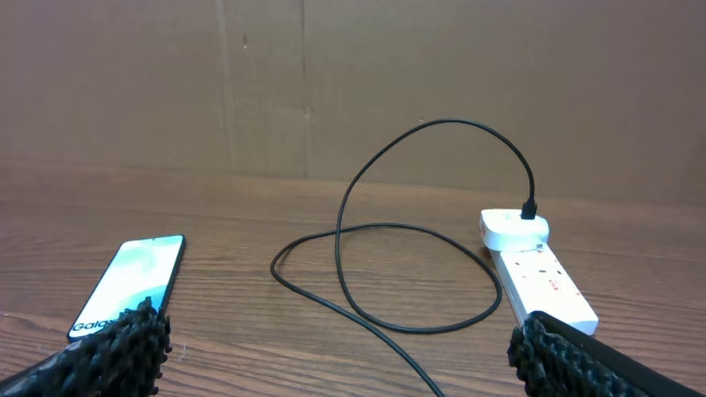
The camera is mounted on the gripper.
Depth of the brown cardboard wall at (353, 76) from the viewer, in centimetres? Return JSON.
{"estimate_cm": 57.3}

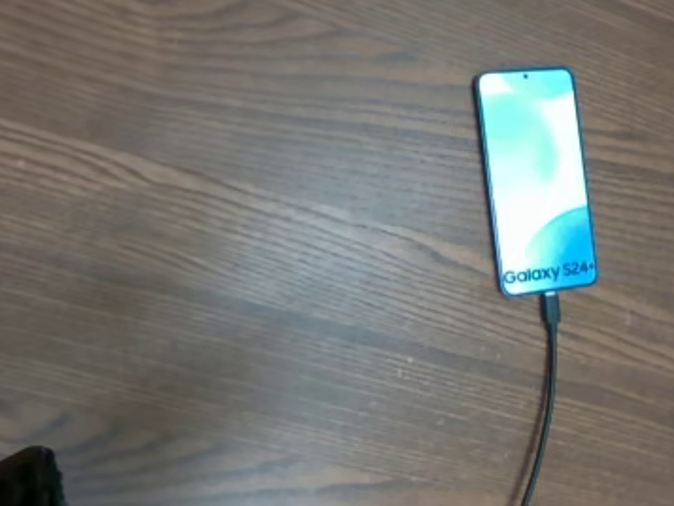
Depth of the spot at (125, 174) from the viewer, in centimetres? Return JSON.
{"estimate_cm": 38.5}

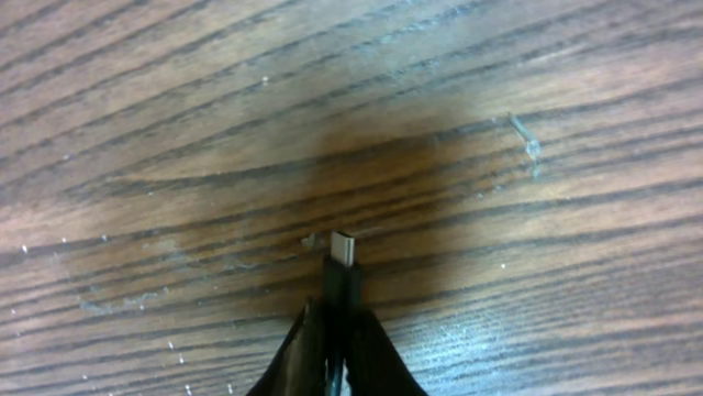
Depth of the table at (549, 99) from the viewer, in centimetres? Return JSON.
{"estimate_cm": 8.6}

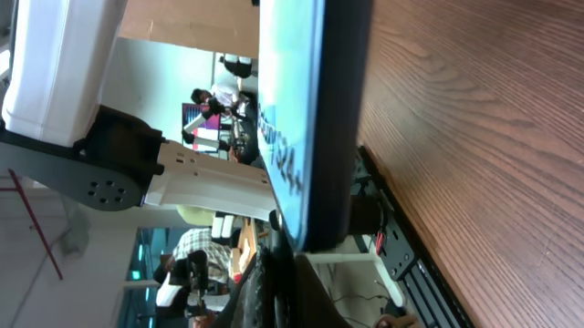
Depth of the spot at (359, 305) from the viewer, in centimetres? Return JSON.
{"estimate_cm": 217.5}

